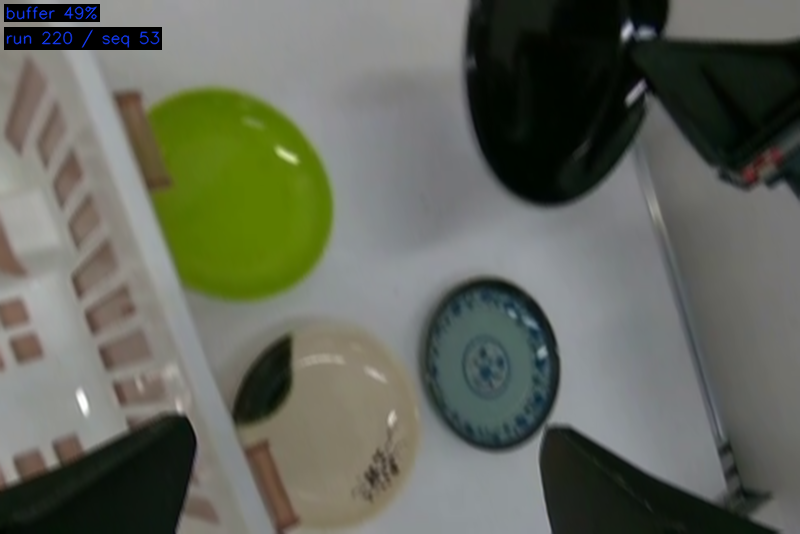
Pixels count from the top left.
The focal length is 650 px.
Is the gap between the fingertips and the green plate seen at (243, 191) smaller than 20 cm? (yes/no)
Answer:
No.
